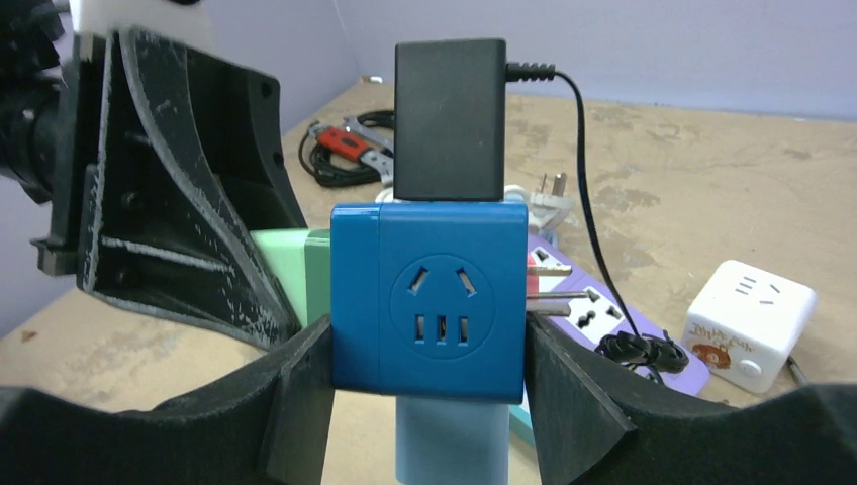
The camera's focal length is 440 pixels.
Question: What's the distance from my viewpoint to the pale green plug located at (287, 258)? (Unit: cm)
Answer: 15.3 centimeters

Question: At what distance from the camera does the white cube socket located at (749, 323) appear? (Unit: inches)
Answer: 10.4 inches

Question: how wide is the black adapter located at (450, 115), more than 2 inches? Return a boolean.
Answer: false

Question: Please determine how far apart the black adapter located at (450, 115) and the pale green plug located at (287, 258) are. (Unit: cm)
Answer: 7.5 centimeters

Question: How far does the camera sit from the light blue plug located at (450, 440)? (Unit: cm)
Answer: 14.2 centimeters

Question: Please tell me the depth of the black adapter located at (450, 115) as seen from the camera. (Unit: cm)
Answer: 12.8 centimeters

